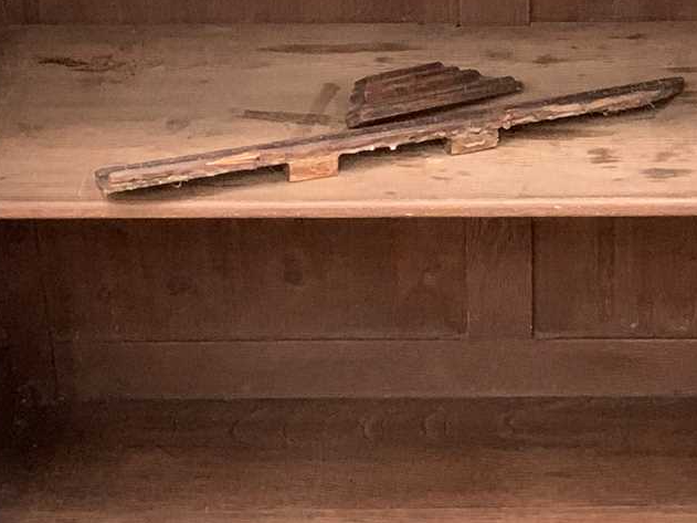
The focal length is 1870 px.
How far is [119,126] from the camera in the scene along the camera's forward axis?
152 centimetres

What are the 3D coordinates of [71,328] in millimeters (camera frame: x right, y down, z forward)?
(-273, 67, 1882)

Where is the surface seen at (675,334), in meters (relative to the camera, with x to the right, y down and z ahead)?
(0.32, 0.07, 1.83)

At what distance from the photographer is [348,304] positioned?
1854 millimetres

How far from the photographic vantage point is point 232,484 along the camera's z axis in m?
1.75

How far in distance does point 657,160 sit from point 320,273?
0.51 meters

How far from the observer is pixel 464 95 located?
151 centimetres

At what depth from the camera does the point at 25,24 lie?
68.3 inches

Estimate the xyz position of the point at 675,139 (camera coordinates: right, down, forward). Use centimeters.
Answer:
(25, -10, 145)

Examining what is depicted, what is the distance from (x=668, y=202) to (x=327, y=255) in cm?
54

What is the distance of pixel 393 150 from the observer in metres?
1.45

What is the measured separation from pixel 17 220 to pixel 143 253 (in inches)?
4.8

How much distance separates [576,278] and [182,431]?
411 millimetres

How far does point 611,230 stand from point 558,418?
7.6 inches

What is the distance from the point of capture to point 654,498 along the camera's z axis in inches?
66.8

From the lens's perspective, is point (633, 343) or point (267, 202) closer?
point (267, 202)

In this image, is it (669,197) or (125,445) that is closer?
(669,197)

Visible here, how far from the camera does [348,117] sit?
1.49 metres

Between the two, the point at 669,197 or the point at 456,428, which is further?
the point at 456,428

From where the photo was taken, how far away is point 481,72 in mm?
1581

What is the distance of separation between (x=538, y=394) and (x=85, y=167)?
1.99 ft
